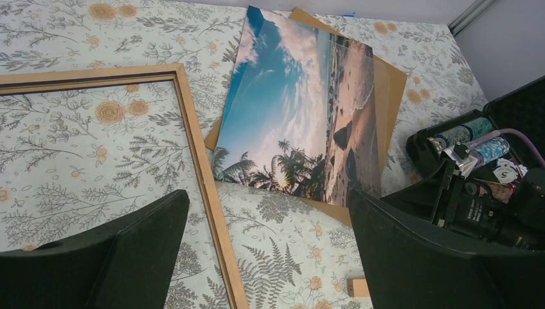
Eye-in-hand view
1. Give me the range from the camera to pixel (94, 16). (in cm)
about 47 cm
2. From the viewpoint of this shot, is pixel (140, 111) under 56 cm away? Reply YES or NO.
YES
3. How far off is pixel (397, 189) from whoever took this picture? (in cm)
about 52 cm
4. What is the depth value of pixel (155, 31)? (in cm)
about 49 cm
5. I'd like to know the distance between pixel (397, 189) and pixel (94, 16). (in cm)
about 62 cm
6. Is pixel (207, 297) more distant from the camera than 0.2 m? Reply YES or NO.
YES
